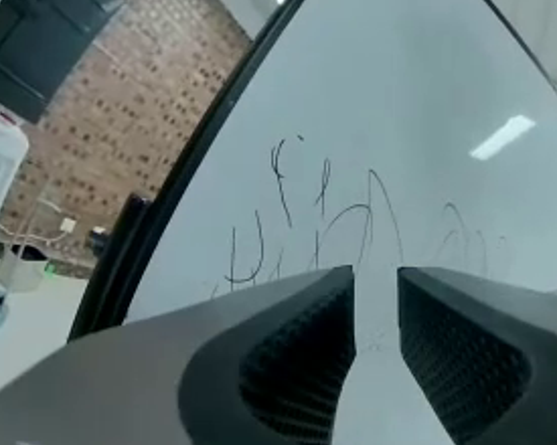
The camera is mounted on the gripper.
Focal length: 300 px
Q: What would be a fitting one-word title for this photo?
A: Scribbles
Q: Need to know the nearer one: pixel (464, 92) or pixel (327, 110). Tell me briefly.
A: Looks like pixel (327, 110).
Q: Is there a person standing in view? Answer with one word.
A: No
Q: In terms of distance to the camera, which is greater: pixel (444, 83) or pixel (187, 237)? Answer in a sentence.
A: Pixel (444, 83) lies farther out.
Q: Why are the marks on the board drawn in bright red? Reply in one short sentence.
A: The marks on the board are dark, not bright red.
Q: What's the z-distance of the scribbled whiteboard at pixel (406, 189) from the camera in cm? No need to be exact. Tell me briefly.
A: Roughly 37 cm from the viewpoint.
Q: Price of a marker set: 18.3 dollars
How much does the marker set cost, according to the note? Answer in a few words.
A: 18.3 dollars
